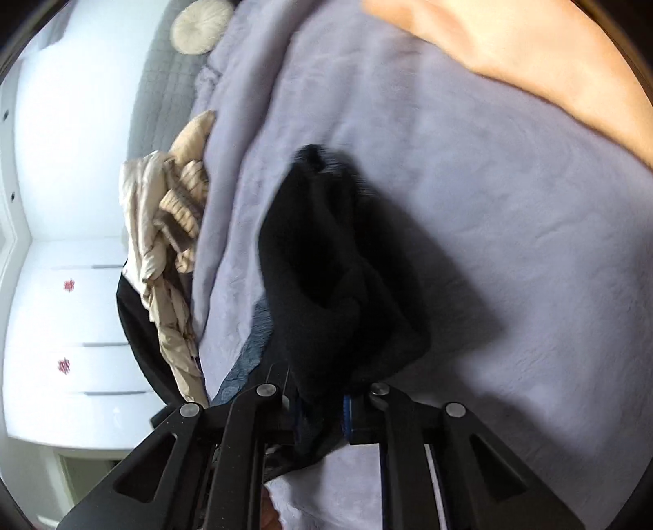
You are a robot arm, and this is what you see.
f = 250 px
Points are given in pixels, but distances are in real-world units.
Q1. Measure the straight-line distance from pixel (375,152) to pixel (414,297).
A1. ~7.6 cm

Q2. What's the depth of pixel (187,241) in this frame?
A2. ~48.1 cm

Q3. What's the length of the vector from pixel (490,225) to pixel (187,241)?
A3. ~53.7 cm

Q4. I'd like the distance from the camera to pixel (490,225).
A4. ~7.4 cm

Q5. Of the two, pixel (375,152) and pixel (143,100), which one is farther back?
A5. Pixel (143,100)

Q6. Quick one: depth of pixel (393,255)?
A6. ~11.3 cm

